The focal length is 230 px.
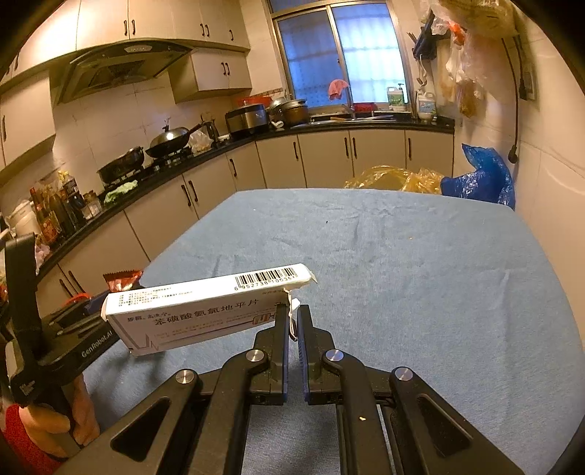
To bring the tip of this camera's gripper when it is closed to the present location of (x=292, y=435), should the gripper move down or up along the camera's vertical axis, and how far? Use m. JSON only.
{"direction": "down", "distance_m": 0.101}

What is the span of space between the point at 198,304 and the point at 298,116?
1914 mm

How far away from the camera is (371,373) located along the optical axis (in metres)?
0.069

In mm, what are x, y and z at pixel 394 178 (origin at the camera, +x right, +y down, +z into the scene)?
(431, -302, 805)

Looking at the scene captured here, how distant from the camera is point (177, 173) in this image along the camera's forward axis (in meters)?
1.016

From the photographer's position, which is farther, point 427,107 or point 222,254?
point 427,107

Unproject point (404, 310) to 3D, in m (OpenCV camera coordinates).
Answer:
(0.118, 0.059, 0.202)

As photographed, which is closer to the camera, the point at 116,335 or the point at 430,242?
the point at 116,335

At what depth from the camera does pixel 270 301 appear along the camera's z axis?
0.121 m

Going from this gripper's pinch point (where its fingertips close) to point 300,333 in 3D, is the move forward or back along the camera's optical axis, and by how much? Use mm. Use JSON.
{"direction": "back", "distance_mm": 32}

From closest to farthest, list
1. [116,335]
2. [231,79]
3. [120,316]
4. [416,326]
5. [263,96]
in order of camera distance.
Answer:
[120,316] → [116,335] → [416,326] → [231,79] → [263,96]

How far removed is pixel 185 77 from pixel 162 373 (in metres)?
1.878

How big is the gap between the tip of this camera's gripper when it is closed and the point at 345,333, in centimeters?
9.5

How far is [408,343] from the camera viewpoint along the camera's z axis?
171 millimetres

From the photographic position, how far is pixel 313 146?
1424 mm

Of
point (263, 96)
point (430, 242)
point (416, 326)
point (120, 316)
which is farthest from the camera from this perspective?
point (263, 96)

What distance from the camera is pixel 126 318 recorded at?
8.4 cm

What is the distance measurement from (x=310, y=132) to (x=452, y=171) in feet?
3.259

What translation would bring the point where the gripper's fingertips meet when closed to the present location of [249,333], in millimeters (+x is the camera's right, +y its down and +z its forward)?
(-41, 47, 89)

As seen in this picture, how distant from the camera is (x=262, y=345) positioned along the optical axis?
0.087 m

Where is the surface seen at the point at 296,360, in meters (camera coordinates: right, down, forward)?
(0.007, 0.091, 0.173)

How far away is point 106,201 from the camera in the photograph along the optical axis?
75.8 cm

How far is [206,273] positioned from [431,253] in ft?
1.045

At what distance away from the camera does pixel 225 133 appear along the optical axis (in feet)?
5.810

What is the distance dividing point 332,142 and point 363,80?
90.2 centimetres

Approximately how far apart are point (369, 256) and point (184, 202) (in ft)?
3.541

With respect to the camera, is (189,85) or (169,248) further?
(189,85)
